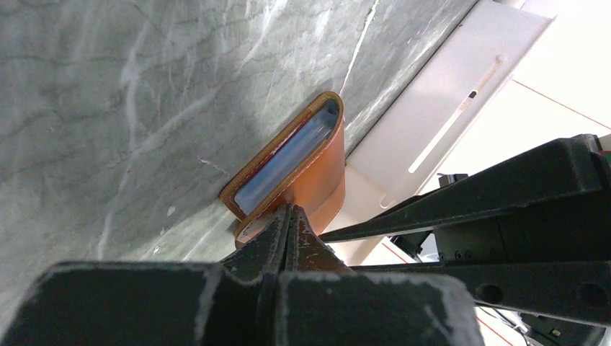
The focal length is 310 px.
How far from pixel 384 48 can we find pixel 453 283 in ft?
0.541

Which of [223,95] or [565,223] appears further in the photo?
[565,223]

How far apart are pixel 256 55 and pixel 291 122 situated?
1.90 inches

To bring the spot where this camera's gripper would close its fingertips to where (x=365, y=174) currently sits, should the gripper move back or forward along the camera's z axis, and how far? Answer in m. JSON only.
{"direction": "forward", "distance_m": 0.101}

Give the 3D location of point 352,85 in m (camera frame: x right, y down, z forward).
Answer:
(0.026, -0.049, 0.171)

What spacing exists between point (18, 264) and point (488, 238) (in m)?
0.170

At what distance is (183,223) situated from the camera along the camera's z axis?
125 millimetres

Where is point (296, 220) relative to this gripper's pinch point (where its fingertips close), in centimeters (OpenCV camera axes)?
(0.3, 0.0, -3.1)

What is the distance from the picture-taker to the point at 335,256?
86 millimetres

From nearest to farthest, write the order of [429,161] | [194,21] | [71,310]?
[71,310] → [194,21] → [429,161]

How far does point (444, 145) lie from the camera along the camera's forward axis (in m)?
0.238

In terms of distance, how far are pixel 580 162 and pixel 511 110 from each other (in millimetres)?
516

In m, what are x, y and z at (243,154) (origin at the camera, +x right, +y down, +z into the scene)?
(-0.025, -0.008, 0.128)

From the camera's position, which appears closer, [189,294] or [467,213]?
[189,294]

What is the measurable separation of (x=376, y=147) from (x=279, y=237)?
0.173m

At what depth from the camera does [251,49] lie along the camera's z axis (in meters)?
0.093

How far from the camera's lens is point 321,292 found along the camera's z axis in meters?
0.032

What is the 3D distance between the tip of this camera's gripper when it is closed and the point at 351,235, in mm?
36

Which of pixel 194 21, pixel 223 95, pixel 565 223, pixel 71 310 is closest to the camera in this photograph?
pixel 71 310

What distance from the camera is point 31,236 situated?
0.245 feet

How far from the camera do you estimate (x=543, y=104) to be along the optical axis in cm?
52.3

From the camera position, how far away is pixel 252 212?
0.449ft

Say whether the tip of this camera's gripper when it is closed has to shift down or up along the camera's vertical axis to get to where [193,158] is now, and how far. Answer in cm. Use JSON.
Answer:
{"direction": "up", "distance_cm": 2.3}

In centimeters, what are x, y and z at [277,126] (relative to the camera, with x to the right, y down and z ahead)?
(-1.2, -2.1, 13.5)

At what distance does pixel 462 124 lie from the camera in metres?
0.239

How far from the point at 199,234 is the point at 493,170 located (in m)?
0.134

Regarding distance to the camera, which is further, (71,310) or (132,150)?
(132,150)
